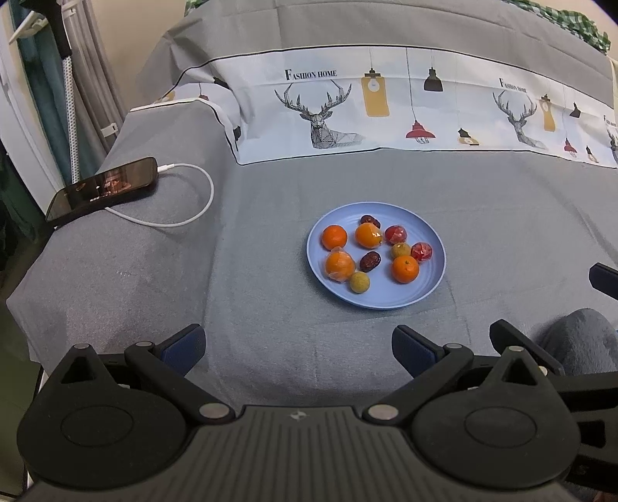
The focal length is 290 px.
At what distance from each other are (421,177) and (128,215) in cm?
50.5

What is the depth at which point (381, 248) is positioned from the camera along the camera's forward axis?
1.324ft

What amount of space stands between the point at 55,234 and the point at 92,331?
162 millimetres

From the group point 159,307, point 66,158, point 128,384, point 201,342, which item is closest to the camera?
point 128,384

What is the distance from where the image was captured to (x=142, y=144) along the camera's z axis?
36.3cm

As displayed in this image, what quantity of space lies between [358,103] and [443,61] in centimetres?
27.4

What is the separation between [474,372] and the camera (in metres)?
0.08

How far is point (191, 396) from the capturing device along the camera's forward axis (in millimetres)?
65

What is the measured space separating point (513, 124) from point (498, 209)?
16.43 inches

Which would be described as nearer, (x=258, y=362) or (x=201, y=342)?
(x=201, y=342)

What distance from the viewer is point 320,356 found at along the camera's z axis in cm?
31.6

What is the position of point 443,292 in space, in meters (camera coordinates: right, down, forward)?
(0.190, 0.047, 0.349)

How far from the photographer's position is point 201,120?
1.450 ft

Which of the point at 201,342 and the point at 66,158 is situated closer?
the point at 201,342

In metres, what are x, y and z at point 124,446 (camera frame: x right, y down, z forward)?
(-0.036, 0.039, 0.041)

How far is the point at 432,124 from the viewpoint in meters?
0.62

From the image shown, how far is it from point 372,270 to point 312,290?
86 mm

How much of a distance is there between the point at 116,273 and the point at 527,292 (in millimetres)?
521

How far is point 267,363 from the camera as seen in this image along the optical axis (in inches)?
12.40

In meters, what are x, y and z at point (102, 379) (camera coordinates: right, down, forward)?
(-0.058, 0.036, 0.064)

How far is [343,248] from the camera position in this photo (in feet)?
1.34

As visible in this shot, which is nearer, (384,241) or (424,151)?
(384,241)

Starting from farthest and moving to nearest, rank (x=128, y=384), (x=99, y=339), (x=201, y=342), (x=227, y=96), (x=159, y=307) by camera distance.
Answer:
(x=227, y=96)
(x=159, y=307)
(x=99, y=339)
(x=201, y=342)
(x=128, y=384)
